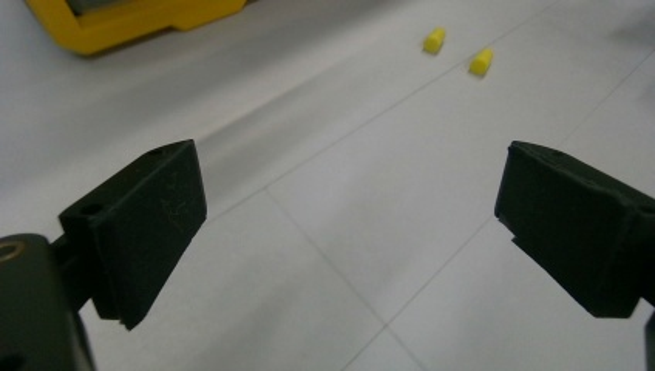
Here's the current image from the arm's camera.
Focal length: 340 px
the plugs @ (x=436, y=40) or the spot at pixel (x=200, y=122) farther away ... The plugs @ (x=436, y=40)
nearest pick (the spot at pixel (x=555, y=224), the spot at pixel (x=176, y=93)) ... The spot at pixel (x=555, y=224)
the spot at pixel (x=221, y=20) distance from lens ... 260 millimetres
